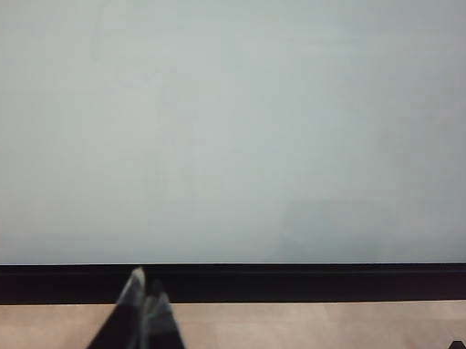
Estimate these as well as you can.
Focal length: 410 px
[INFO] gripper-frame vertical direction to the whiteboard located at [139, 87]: Down.
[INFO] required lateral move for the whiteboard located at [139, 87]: Left.
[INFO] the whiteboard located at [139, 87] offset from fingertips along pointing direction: 25.5 cm.
